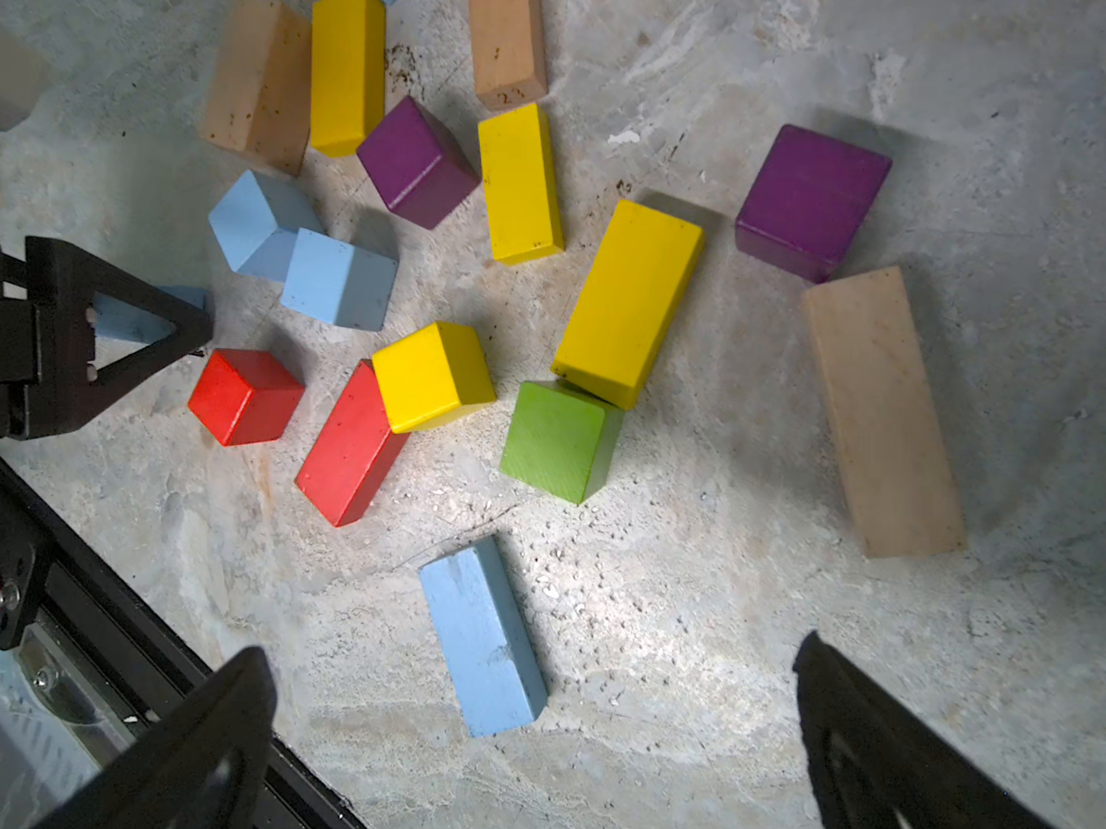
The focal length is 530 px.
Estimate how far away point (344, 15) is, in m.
0.223
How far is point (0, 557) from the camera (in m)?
0.314
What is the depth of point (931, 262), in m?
0.158
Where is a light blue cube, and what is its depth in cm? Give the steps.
Location: (480, 627)
Edges: (443, 652), (523, 625)
Size in the image = sqrt((523 - 443)^2 + (652 - 625)^2) = 84 px
True size ≈ 3.2 cm
Depth = focal length * true size / size in the image = 530 * 3.2 / 84 = 20.2 cm
